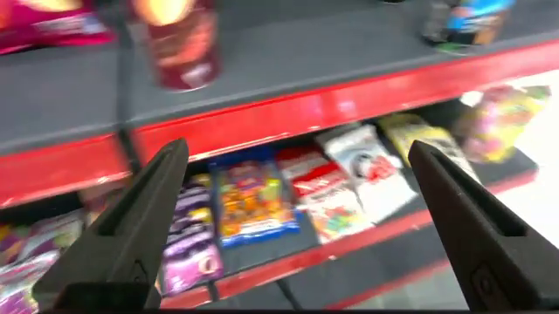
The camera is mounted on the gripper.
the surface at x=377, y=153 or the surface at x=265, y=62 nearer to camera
The surface at x=265, y=62.
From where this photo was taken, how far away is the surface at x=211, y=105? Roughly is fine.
Around 244 millimetres.
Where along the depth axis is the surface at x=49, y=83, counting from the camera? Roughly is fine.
Around 282 millimetres.
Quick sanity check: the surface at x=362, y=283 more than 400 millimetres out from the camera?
Yes.
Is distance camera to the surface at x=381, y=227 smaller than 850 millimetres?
Yes.
